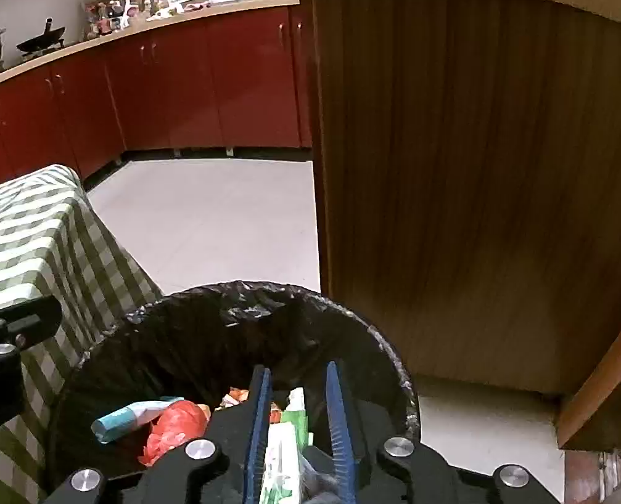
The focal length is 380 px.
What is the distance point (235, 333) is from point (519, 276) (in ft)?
1.438

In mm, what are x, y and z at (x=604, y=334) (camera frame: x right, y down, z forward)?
(518, 131, 506)

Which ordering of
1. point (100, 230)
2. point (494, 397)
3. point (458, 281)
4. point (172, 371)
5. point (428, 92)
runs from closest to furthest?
point (172, 371)
point (100, 230)
point (428, 92)
point (458, 281)
point (494, 397)

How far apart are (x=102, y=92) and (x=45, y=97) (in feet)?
1.264

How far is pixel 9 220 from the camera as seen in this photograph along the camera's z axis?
10.41 inches

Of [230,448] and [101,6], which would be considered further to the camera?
[101,6]

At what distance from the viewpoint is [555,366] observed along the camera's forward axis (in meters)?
0.588

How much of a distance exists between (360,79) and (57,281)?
14.97 inches

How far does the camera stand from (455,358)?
2.155ft

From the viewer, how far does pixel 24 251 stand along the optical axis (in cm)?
22.2

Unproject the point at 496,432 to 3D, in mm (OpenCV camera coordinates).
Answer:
(392, 366, 655)

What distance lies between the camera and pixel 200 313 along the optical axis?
27.8 cm

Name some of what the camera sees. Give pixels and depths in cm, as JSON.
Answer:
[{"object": "white tube", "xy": [281, 466], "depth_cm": 21.7}]

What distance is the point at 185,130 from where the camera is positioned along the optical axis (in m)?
1.783

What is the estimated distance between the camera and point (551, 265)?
1.570ft

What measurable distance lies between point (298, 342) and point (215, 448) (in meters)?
0.207

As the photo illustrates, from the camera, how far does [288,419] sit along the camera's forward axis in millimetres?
243

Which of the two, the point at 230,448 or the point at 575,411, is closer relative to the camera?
the point at 230,448
